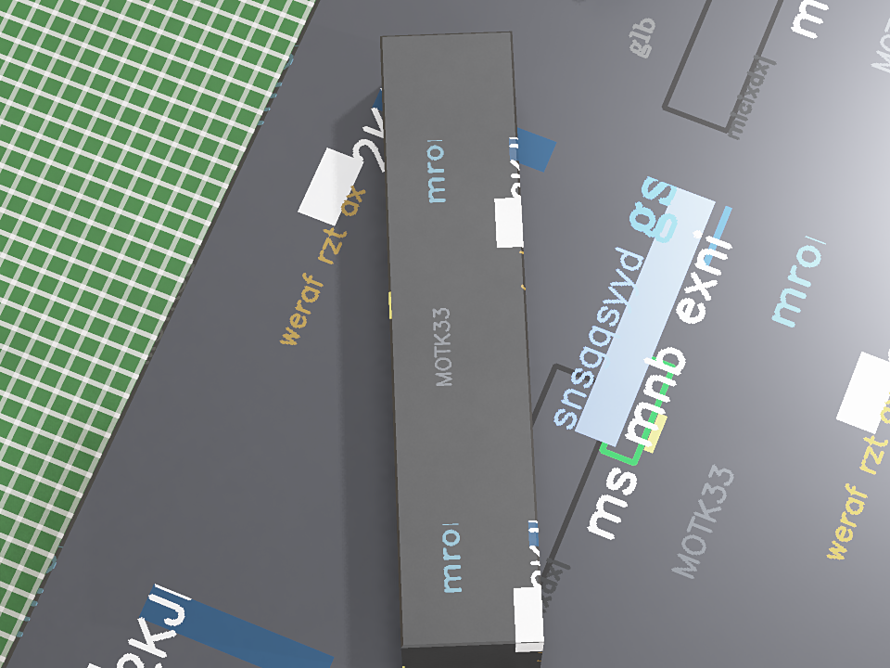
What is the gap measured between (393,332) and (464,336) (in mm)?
24

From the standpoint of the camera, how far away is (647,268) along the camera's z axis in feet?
3.22

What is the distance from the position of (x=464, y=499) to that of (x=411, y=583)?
0.03 m

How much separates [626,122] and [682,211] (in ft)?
0.13

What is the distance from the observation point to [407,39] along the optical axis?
38.03 inches

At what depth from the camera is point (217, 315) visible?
976mm

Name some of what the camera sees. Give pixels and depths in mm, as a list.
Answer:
- box (460,354): 928 mm

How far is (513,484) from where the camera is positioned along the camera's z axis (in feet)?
3.00

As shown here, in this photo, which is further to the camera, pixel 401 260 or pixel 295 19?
pixel 295 19

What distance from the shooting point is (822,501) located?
953 mm

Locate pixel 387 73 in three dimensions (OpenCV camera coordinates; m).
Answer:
(-0.020, -0.090, 0.962)

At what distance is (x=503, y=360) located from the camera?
0.93m

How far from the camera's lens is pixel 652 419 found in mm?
963

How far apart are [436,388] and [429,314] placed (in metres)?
0.03

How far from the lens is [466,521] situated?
90.9cm

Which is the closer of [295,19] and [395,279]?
[395,279]

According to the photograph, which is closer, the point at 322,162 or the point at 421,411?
the point at 421,411

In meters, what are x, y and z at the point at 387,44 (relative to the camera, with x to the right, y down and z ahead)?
(-0.020, -0.100, 0.965)
